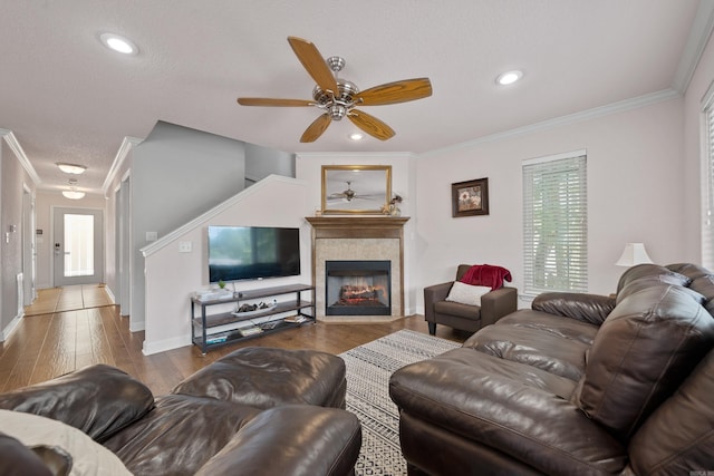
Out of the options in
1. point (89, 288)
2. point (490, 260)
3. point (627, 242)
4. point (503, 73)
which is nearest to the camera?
point (503, 73)

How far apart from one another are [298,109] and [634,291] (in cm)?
288

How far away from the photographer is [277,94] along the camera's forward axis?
103 inches

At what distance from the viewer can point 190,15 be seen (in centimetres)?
170

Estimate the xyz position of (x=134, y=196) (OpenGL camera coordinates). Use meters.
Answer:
(-2.79, 0.52, -3.69)

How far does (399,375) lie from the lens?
48.3 inches

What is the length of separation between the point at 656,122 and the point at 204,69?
394 cm

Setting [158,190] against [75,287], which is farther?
[75,287]

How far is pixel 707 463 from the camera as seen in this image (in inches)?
25.1

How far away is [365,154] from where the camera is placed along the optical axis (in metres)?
4.36

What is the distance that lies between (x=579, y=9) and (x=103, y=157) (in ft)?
19.1

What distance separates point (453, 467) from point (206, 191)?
169 inches

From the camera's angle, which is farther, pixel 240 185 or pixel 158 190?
pixel 240 185

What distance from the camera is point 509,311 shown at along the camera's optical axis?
3059mm

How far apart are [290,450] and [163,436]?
2.00 ft

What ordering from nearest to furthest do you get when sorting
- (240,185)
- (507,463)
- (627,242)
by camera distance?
(507,463), (627,242), (240,185)

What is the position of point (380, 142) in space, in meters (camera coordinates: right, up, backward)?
(0.32, 1.28, -3.92)

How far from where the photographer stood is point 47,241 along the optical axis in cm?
712

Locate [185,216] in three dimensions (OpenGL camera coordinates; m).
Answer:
(-2.35, 0.29, -4.05)

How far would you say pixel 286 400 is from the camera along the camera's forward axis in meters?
1.27

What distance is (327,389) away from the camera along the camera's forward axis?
1433mm

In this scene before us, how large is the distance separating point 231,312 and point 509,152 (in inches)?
152

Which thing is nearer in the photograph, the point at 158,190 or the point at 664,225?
the point at 664,225
